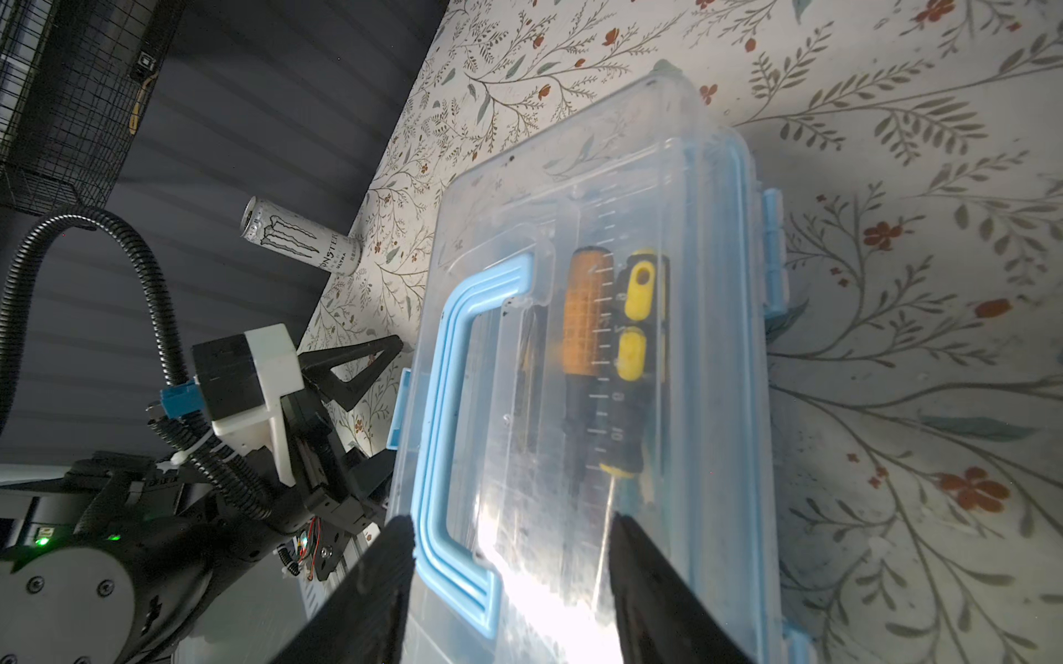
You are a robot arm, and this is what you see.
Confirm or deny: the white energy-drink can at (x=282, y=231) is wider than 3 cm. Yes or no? Yes
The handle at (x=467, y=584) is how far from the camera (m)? 0.137
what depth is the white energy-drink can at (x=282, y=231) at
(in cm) 49.4
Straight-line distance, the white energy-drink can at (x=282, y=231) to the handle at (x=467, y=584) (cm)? 50.2
